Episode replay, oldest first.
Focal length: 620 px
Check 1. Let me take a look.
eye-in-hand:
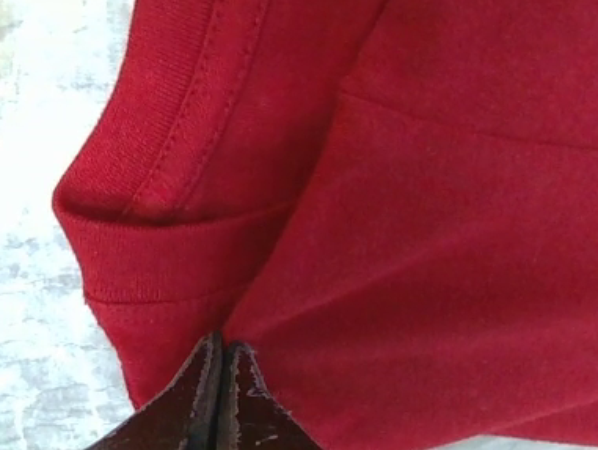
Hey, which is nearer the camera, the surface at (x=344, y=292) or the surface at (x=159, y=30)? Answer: The surface at (x=159, y=30)
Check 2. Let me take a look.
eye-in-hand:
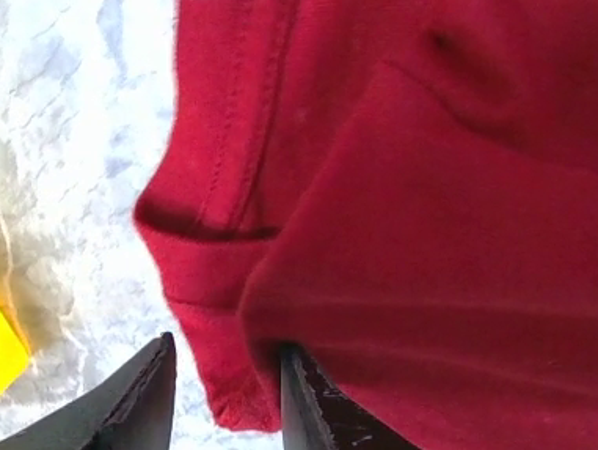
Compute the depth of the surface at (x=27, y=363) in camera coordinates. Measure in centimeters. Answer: 22 cm
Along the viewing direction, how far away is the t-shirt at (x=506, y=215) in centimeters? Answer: 12 cm
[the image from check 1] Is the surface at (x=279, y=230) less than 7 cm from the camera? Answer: No
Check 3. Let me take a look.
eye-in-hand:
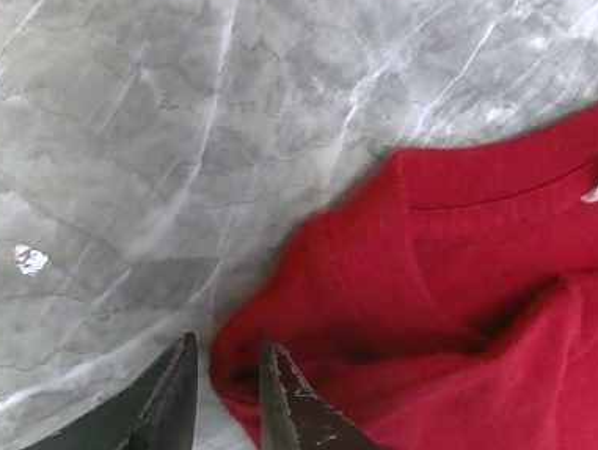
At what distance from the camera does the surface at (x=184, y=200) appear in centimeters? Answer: 14 cm
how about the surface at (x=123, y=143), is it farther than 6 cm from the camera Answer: Yes
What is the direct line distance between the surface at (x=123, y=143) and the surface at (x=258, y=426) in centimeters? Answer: 8 cm
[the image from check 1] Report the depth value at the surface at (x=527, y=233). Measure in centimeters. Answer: 15 cm
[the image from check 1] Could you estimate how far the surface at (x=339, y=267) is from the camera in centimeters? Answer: 15 cm
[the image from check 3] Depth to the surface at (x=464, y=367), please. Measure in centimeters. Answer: 17 cm
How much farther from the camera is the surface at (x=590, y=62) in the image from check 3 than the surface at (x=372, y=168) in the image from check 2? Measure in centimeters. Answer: 4 cm
